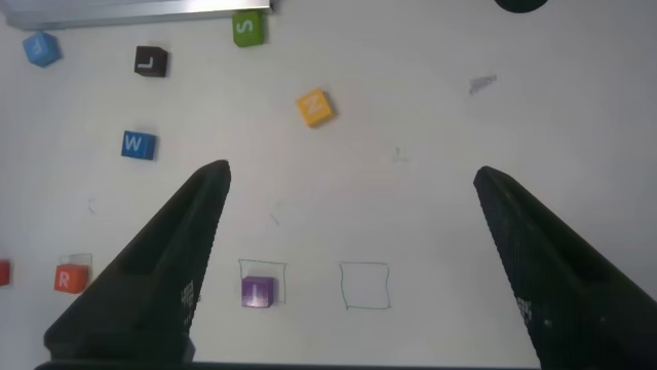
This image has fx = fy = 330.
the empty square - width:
4.8 cm
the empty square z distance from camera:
34.5 cm
